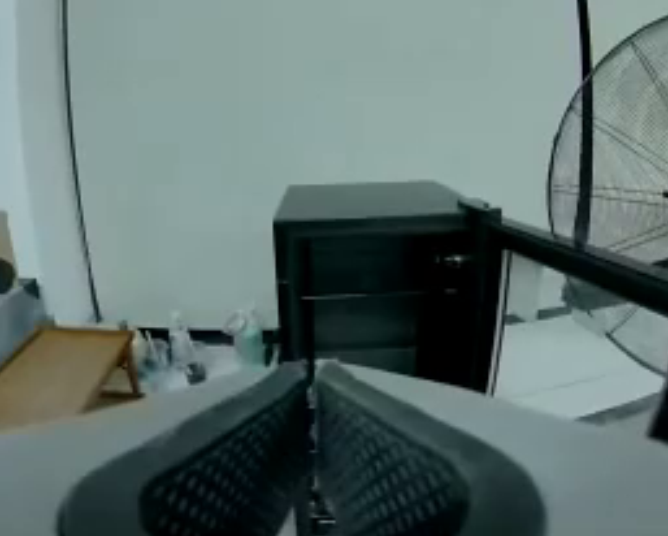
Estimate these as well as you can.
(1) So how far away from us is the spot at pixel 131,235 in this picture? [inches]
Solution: 48.3
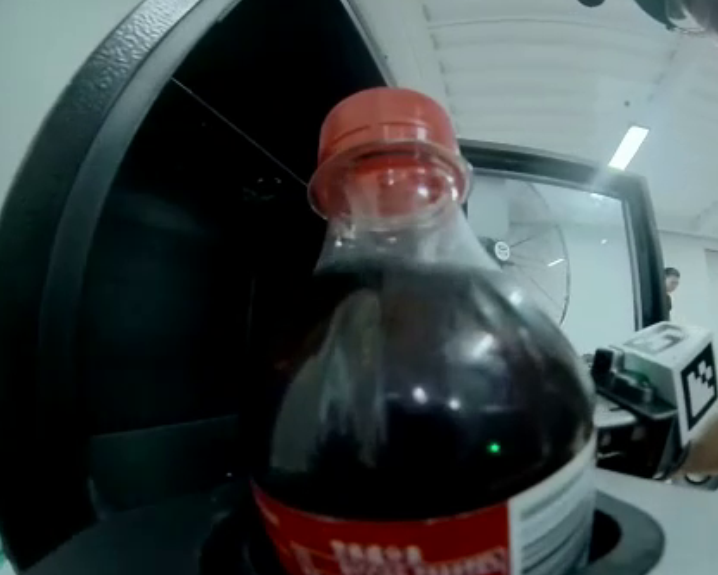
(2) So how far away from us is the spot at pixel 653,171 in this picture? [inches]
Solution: 71.7
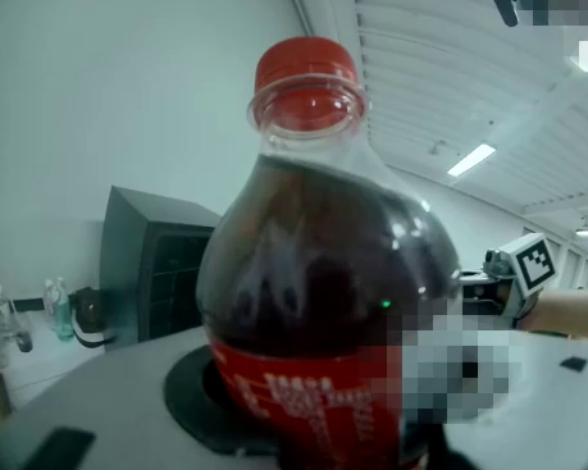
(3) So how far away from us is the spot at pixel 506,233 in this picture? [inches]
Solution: 108.9
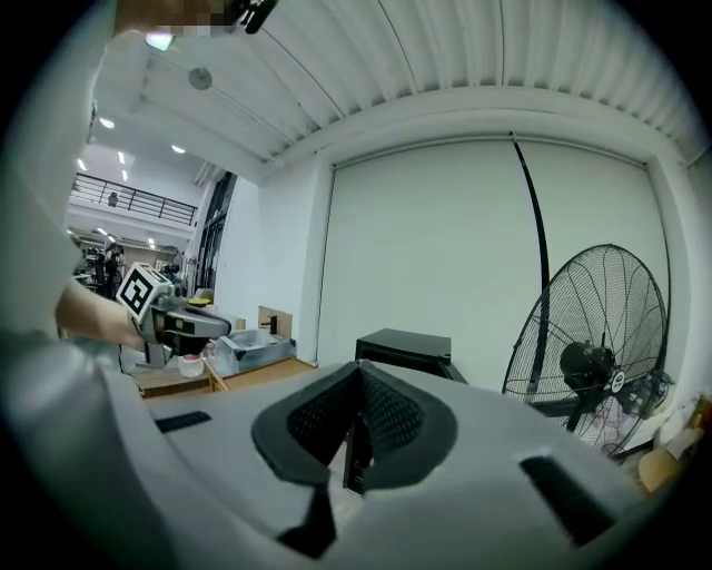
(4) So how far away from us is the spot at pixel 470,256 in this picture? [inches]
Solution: 40.5
